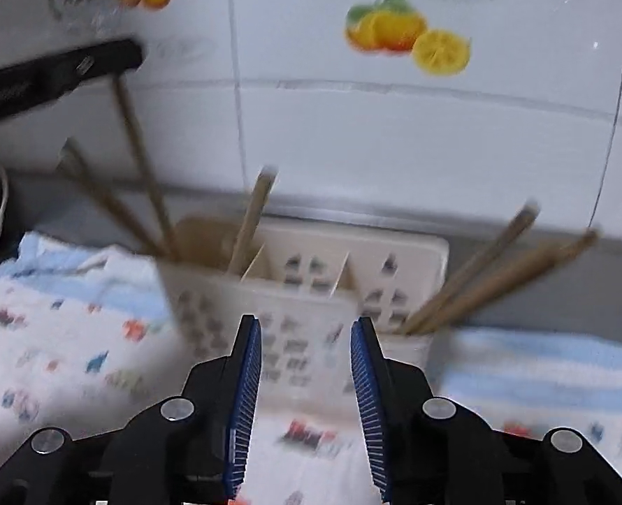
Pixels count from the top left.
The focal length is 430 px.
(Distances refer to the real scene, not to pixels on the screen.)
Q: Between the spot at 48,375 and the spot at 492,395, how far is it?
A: It's about 16 in.
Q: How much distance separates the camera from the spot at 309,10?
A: About 12 in.
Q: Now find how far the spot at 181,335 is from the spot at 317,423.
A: It's about 5 in.
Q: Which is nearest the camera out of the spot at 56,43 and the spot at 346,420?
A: The spot at 346,420, I think.
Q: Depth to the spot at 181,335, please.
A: Close to 13 in.
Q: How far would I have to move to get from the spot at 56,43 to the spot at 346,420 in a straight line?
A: Straight line: 19 in.
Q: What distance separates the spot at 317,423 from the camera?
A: About 13 in from the camera.
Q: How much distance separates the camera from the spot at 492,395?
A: Depth: 13 in.
